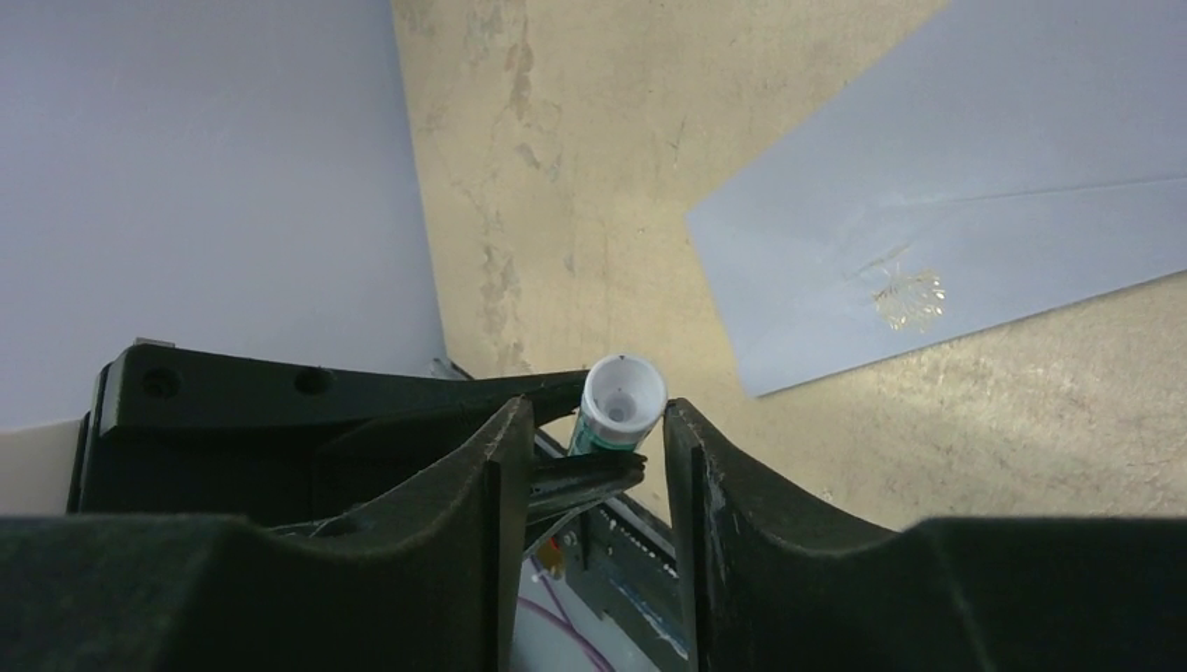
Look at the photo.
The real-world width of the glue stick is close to 2 cm.
